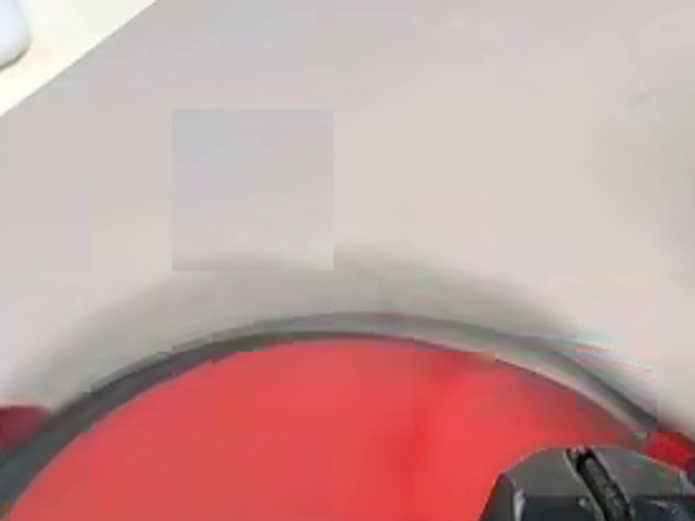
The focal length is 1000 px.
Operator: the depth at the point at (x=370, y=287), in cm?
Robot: 35.0 cm
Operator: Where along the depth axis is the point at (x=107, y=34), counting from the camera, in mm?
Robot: 637 mm
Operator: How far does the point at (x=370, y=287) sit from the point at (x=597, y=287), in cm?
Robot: 7.9 cm
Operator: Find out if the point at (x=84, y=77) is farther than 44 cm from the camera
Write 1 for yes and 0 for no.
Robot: 1
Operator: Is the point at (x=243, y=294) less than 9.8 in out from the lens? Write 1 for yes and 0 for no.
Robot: 0
